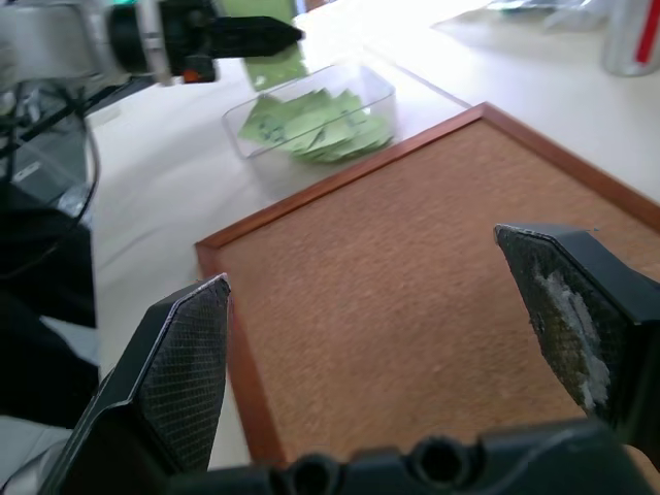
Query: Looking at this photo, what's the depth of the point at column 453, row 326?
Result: 24 centimetres
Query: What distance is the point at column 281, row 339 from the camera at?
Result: 27 centimetres
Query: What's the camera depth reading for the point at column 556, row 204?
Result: 29 centimetres
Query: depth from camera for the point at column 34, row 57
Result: 30 centimetres
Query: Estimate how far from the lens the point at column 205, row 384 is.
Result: 8 centimetres
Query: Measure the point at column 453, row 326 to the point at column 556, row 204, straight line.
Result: 13 centimetres
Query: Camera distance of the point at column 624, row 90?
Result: 37 centimetres
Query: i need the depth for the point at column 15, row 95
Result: 35 centimetres
